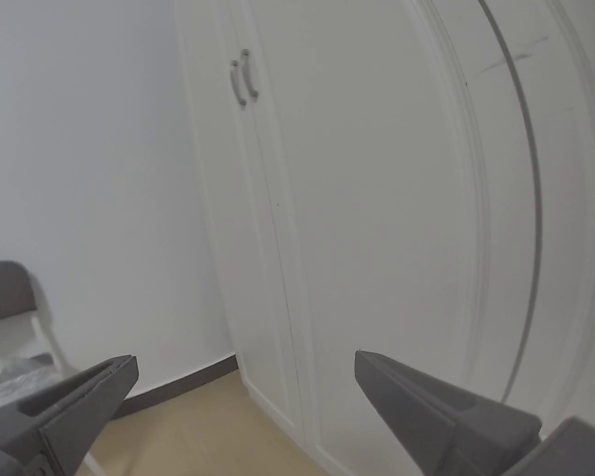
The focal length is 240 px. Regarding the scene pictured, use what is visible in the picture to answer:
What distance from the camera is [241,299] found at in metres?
0.671

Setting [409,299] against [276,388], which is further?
[276,388]

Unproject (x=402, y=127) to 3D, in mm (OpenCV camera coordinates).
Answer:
(120, -119, 243)

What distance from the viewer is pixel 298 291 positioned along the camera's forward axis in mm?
447

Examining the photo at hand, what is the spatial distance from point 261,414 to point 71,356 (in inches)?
31.40

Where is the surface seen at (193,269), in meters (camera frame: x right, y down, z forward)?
(-0.437, 0.135, 0.930)

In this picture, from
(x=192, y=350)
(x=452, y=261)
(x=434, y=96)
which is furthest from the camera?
(x=192, y=350)

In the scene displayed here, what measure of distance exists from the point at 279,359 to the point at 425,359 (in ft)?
1.295

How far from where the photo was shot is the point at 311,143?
1.135 feet

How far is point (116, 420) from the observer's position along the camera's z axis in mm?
651

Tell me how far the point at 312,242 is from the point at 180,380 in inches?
38.30

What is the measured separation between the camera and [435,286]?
0.843ft

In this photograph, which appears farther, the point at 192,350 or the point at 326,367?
the point at 192,350

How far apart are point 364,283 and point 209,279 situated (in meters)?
0.813

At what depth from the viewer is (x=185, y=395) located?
880mm

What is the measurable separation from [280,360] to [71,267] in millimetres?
798

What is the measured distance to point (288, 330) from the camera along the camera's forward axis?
508 millimetres

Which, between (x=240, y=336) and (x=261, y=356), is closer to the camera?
(x=261, y=356)

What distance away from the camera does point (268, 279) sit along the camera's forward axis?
525mm

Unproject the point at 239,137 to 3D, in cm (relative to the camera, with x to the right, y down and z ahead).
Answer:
(-12.0, -22.1, 48.1)

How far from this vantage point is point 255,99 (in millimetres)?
409

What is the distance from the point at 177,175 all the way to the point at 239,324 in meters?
0.645

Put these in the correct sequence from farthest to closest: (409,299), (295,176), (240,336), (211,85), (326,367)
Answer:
(240,336) > (211,85) > (326,367) > (295,176) > (409,299)
